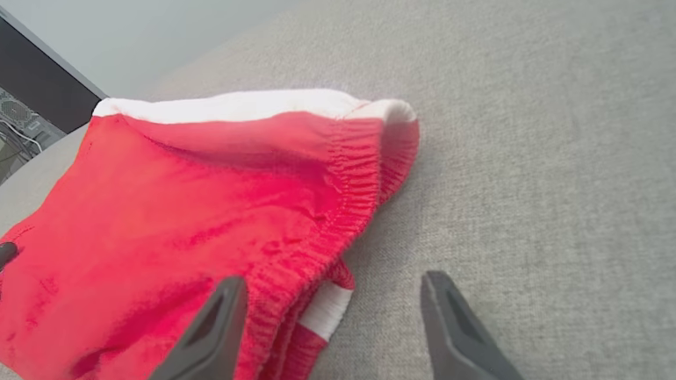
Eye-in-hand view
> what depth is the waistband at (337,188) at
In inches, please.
6 inches
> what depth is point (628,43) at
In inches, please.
6 inches
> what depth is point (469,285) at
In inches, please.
5 inches
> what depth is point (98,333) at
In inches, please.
6 inches
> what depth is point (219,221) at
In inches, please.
6 inches
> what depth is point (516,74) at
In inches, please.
6 inches
